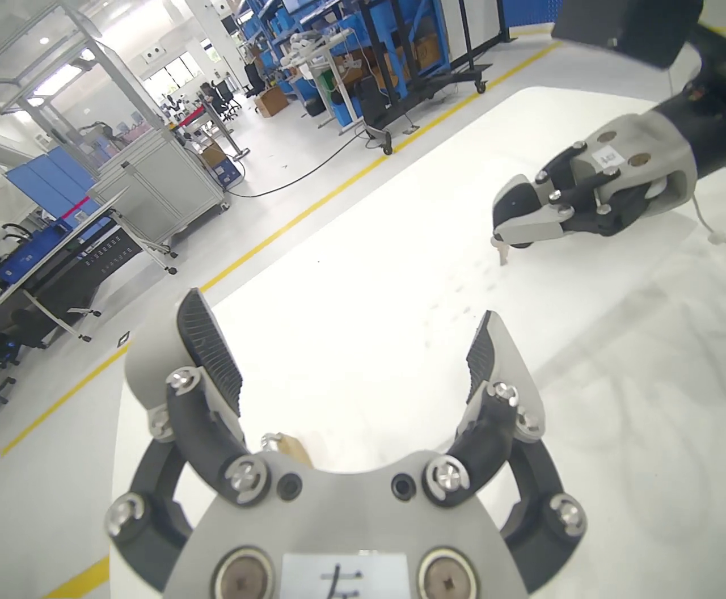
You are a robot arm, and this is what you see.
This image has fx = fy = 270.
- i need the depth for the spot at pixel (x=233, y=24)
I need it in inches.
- 219.8 in or so.
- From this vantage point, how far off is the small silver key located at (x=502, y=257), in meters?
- That's 0.306 m.
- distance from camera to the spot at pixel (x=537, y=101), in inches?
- Roughly 19.0 in from the viewpoint.
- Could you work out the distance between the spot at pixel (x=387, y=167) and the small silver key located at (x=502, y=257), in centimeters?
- Straight line: 196.3 cm.
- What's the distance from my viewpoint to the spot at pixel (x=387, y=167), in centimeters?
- 202.2 cm or so.
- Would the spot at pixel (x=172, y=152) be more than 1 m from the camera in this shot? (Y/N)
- Y
